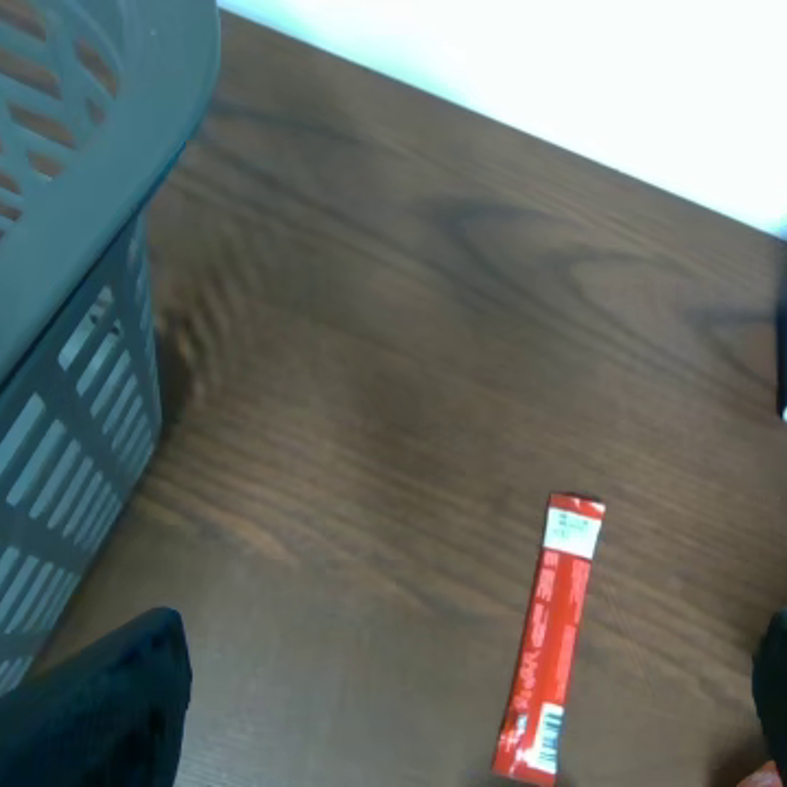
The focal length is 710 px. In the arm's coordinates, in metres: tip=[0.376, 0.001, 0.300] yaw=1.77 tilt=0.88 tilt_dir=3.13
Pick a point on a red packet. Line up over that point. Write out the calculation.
Red packet: at (525, 753)
Where the gripper would land: (318, 678)
Error right in the image ≈ 0.112 m
Error up in the image ≈ -0.036 m
Image right, in the arm's axes = (cos(yaw), sin(yaw)) = (cos(1.77), sin(1.77)) = (-0.198, 0.980)
Image up, in the arm's axes = (-sin(yaw), cos(yaw)) = (-0.980, -0.198)
Move = error right · image right + error up · image up = 0.112 · (-0.198, 0.980) + (-0.036) · (-0.980, -0.198) = (0.013, 0.117) m
Goal = tip + move = (0.376, 0.001) + (0.013, 0.117) = (0.389, 0.118) m
Length of the move = √(0.013² + 0.117²) = 0.118 m
Lined up already (within 0.02 m)? 0.118 ≥ 0.02, so no
